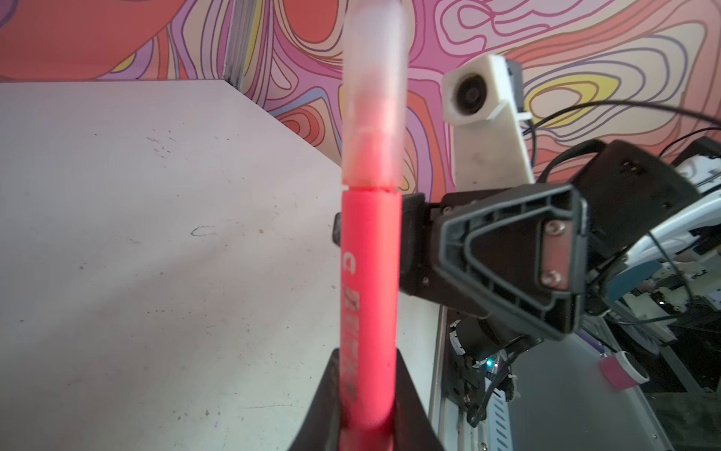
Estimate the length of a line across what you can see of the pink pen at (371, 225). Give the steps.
True size ≈ 1.4 cm
Opposite edges: (342, 225), (399, 225)
Apparent size = 399 − 342 = 57 px
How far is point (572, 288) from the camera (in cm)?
11.7
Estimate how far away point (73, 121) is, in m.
0.353
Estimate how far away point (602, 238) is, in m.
0.171
